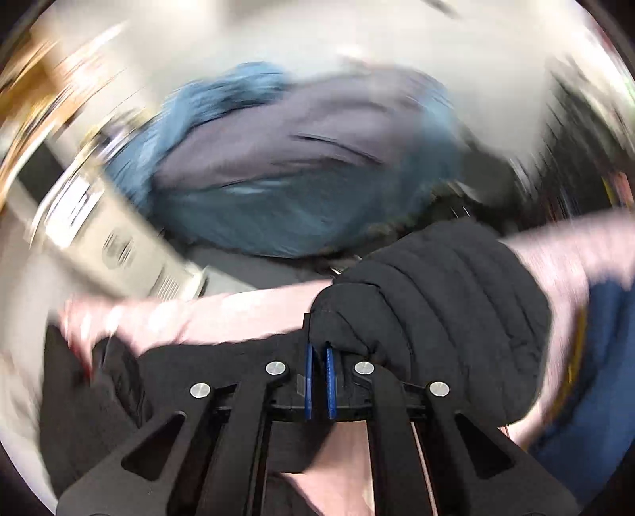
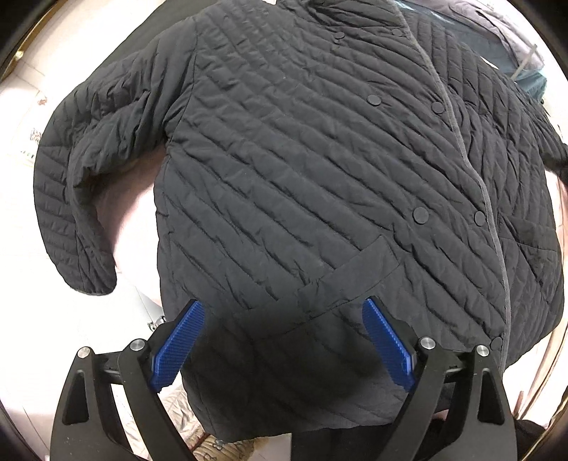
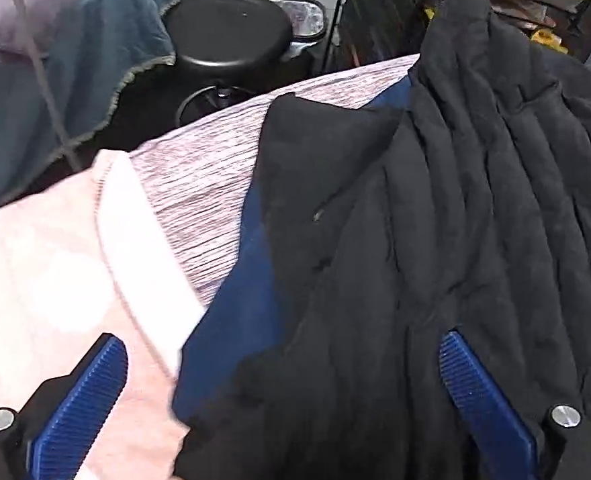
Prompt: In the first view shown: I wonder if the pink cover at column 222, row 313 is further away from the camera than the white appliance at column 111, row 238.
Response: no

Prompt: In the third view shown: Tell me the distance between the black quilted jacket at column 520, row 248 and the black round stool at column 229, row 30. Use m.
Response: The distance is about 0.912 m.

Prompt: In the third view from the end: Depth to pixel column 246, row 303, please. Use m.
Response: About 0.375 m.

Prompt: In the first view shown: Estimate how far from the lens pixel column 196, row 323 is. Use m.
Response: The depth is 0.369 m.

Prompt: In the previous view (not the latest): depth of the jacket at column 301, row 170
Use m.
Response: 0.224 m, roughly.

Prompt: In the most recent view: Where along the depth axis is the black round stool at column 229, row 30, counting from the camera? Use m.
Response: Looks like 0.875 m.

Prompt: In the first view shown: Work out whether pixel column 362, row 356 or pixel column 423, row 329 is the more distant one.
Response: Farther: pixel column 423, row 329

